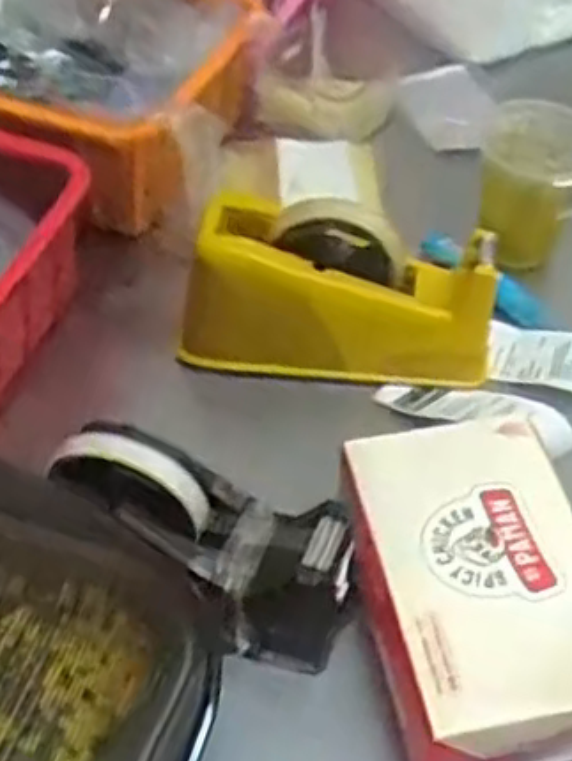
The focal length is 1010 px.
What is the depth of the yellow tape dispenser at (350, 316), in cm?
65.0
